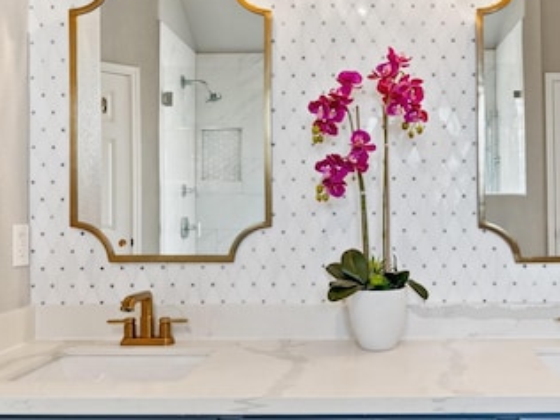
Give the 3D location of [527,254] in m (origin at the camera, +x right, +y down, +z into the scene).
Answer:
(0.69, 0.13, 2.01)

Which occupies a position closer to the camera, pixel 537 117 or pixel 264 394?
pixel 264 394

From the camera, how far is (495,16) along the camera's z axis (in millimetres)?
2008

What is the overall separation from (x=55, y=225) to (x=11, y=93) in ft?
1.26

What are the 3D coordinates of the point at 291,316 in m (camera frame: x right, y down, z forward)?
(0.04, 0.30, 2.10)

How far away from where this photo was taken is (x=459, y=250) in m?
2.04

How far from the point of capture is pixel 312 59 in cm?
210

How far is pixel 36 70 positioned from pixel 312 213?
2.90ft

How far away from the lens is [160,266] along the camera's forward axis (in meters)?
2.17

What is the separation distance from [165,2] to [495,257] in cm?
118

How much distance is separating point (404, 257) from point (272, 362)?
19.6 inches

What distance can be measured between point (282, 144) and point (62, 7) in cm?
73

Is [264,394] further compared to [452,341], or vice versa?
[452,341]

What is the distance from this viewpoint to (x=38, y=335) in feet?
7.23

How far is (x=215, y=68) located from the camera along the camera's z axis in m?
2.13

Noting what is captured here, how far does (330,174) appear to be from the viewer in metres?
2.00

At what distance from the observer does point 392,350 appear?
1.93 meters

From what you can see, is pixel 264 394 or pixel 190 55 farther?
pixel 190 55

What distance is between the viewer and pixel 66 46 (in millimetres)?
2205

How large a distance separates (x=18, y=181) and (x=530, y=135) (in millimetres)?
1424

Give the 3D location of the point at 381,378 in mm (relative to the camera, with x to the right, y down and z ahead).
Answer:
(223, 368, 1606)
